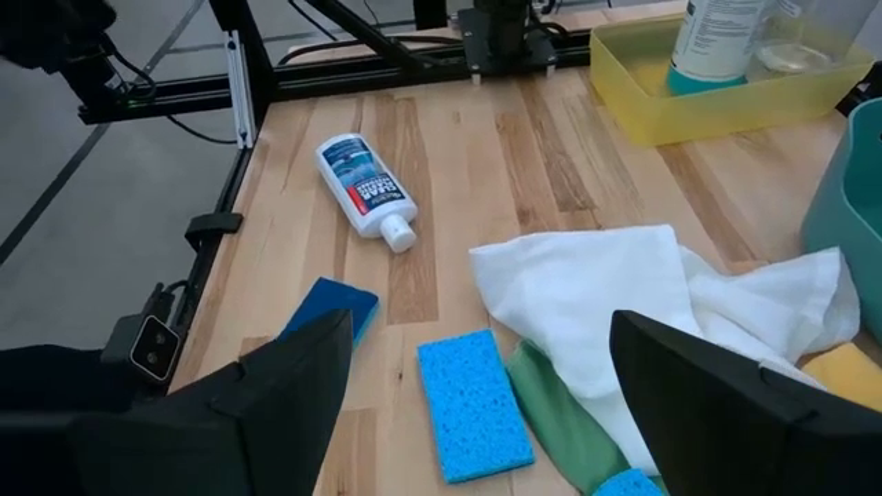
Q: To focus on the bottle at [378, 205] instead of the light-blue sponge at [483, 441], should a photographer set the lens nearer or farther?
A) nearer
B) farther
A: B
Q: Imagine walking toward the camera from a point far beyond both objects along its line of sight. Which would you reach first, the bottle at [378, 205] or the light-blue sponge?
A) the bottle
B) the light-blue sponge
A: A
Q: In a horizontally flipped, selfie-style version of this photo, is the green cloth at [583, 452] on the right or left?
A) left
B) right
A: A
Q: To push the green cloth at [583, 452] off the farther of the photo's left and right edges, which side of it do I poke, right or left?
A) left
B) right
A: B
